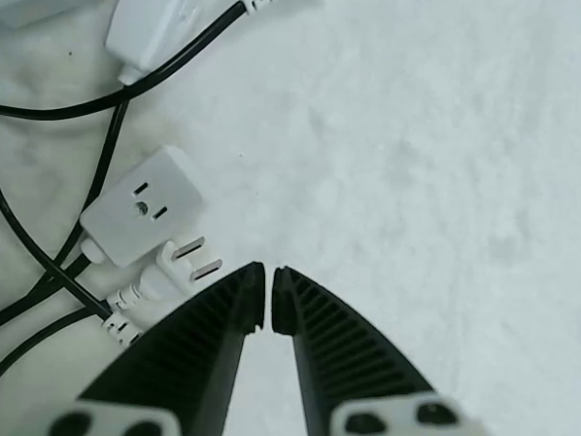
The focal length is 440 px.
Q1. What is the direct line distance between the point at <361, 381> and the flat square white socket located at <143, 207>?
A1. 11.8 centimetres

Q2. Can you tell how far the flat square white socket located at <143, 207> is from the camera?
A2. 17.3 centimetres

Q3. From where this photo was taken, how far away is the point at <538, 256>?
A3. 19.9 centimetres

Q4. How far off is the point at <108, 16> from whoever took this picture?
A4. 18.7 centimetres

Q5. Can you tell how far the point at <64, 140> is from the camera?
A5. 19.1 centimetres

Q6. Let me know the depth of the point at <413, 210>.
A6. 19.6 centimetres

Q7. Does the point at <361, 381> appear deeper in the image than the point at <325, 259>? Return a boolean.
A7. false

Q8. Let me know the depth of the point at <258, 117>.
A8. 19.2 centimetres

